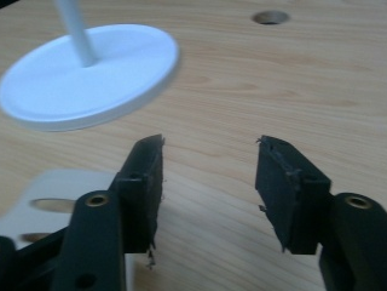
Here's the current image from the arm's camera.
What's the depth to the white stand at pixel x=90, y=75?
0.288 metres
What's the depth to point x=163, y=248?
0.159 metres
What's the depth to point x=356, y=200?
0.070 metres
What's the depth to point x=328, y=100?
0.235 metres
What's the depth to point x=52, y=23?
0.447 metres
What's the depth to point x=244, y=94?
0.252 metres
